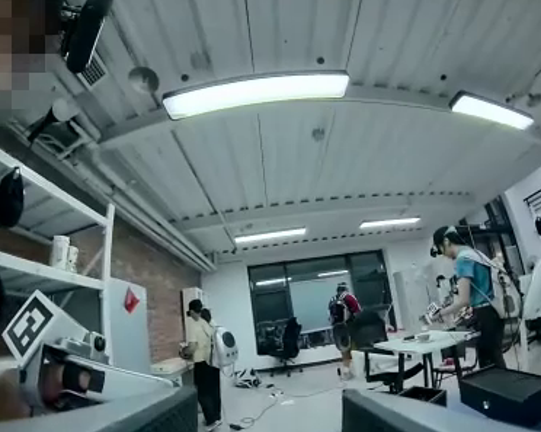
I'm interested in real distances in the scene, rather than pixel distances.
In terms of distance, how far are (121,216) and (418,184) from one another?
13.937 ft

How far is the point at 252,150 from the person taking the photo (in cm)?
239.1

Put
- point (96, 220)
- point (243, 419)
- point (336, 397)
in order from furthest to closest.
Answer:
1. point (336, 397)
2. point (243, 419)
3. point (96, 220)

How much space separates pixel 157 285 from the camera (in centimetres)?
279.4

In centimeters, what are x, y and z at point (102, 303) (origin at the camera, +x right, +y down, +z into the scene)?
(-99.7, 45.3, 102.1)

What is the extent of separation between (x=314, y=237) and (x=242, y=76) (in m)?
3.60

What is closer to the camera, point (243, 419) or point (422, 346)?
point (422, 346)

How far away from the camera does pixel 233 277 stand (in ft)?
13.83

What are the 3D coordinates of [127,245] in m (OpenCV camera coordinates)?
(-1.725, 0.270, 2.362)

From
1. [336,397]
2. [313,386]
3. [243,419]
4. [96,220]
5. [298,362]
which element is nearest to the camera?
[96,220]

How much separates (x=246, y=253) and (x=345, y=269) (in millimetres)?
2072

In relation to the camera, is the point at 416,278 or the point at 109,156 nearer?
the point at 109,156

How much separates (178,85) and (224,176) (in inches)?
48.53

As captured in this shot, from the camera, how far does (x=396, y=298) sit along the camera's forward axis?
13.968ft

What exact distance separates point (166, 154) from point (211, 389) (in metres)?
2.47

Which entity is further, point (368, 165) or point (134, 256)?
point (368, 165)

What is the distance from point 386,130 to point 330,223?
86.46 inches

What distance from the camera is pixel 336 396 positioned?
2097mm

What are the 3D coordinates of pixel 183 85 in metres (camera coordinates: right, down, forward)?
(-0.643, -1.038, 1.610)

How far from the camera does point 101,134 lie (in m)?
1.62

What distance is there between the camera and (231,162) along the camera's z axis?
2490mm

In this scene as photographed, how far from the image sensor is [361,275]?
4.25 metres

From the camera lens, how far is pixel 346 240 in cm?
448.6
